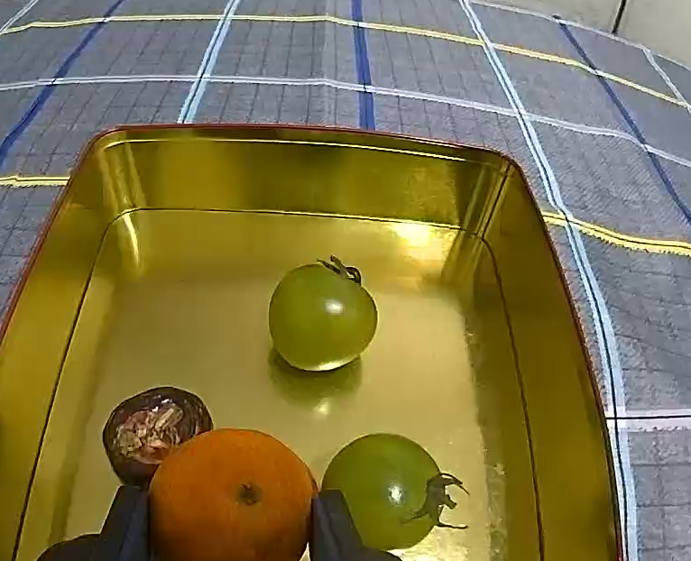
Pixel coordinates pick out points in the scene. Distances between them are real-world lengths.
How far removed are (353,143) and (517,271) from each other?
0.270ft

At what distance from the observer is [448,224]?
25.4 centimetres

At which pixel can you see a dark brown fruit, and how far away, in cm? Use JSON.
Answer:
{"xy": [157, 432], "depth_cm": 15.2}

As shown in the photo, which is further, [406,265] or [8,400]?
[406,265]

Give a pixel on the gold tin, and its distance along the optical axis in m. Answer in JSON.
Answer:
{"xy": [569, 326], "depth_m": 0.170}

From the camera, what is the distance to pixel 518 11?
49.2 centimetres

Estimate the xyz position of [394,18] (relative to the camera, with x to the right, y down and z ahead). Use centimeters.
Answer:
(5.0, -21.8, 42.7)

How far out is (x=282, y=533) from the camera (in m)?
0.102

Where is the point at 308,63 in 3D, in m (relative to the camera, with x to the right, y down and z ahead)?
(-0.019, -0.146, 0.353)

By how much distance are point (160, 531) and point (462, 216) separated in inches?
7.59

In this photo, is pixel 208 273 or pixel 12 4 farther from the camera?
pixel 12 4

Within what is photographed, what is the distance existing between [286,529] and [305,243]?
0.497ft

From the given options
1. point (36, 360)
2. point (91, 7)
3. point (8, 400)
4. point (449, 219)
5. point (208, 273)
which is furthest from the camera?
point (91, 7)

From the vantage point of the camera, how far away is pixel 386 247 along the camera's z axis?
0.244 metres

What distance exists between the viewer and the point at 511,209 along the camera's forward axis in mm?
222

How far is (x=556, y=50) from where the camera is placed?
1.433 ft

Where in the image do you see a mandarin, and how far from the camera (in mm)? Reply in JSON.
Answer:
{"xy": [231, 523], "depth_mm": 99}

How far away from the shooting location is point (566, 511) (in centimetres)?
15.4

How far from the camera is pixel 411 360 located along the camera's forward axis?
209 millimetres

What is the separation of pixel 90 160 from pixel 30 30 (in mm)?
303
